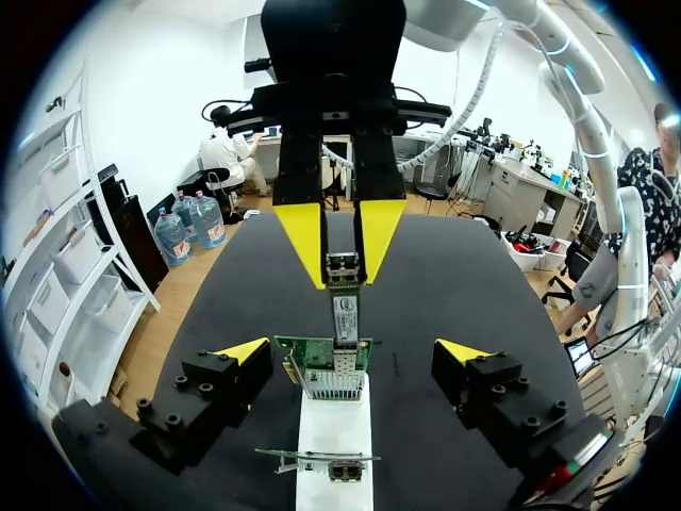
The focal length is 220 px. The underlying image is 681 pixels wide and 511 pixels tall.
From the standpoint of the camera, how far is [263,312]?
33.0 centimetres

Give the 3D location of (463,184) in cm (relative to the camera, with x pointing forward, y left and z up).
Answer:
(243.4, -140.3, 94.4)

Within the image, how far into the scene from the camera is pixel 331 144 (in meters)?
1.993

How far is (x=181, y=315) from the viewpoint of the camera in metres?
1.121

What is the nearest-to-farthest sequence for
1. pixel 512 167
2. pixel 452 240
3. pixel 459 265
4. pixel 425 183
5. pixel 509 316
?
pixel 509 316, pixel 459 265, pixel 452 240, pixel 512 167, pixel 425 183

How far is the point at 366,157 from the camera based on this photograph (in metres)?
0.100

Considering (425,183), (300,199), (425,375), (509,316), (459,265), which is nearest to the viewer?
(300,199)

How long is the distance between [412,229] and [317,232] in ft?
1.537

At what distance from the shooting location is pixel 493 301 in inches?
13.85

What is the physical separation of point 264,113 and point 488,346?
15.24 inches

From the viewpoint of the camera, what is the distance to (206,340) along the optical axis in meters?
0.278

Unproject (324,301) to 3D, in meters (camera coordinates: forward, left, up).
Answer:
(0.353, 0.043, -0.066)

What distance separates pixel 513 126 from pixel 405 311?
333.7cm

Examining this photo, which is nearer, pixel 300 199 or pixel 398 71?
pixel 300 199

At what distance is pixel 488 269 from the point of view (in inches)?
16.52

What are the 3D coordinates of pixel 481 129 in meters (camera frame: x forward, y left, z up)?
(1.712, -1.332, 1.337)

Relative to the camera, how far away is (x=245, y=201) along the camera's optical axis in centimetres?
242.1

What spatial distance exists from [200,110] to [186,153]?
2.054 ft

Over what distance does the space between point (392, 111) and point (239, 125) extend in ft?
0.296

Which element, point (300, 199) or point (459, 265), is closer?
point (300, 199)

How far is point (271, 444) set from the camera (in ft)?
0.587

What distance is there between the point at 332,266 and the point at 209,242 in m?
1.965

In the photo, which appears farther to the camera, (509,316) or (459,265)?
(459,265)
